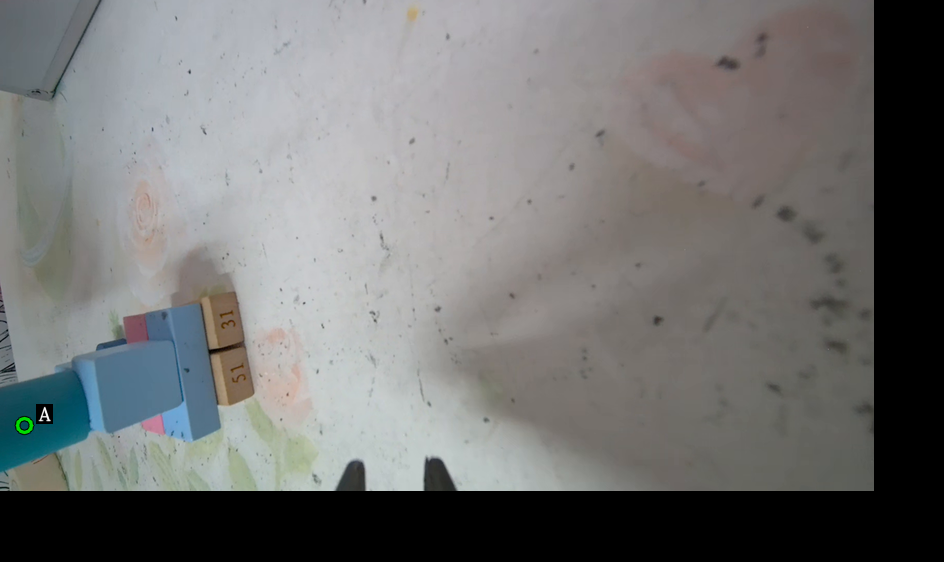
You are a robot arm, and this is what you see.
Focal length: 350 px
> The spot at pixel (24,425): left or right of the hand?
left
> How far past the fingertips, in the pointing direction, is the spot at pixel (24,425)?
approximately 35 millimeters
